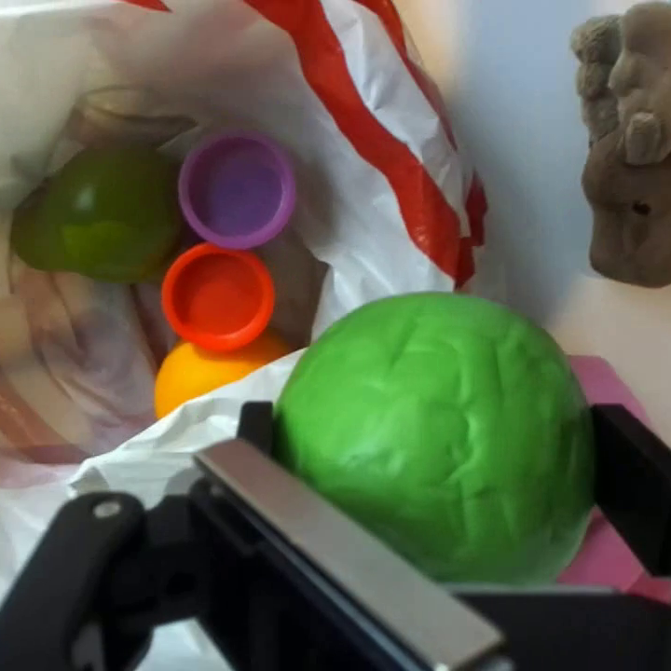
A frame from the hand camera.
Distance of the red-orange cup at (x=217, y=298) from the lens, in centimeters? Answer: 31.6
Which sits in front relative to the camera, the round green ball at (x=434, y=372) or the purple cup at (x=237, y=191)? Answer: round green ball
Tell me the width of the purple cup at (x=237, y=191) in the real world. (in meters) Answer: 0.050
